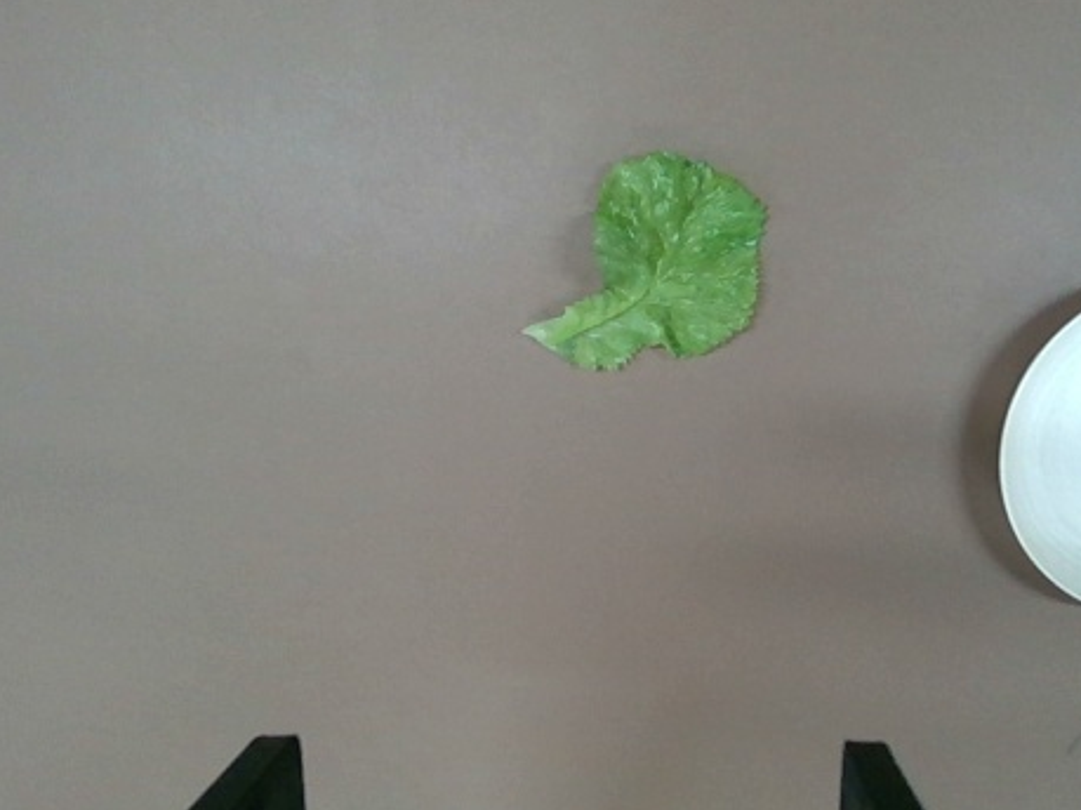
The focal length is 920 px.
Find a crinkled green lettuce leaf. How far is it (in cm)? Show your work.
Position in the image: (677, 224)
Opposite edges: (616, 367), (718, 173)
Size in the image = √((718 - 616)² + (367 - 173)²) = 219 px
Physical size ≈ 13.9 cm
Depth = focal length × physical size / size in the image = 920 × 13.9 / 219 = 58.4 cm
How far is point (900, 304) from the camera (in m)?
0.60
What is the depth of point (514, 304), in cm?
60.4
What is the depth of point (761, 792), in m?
0.66
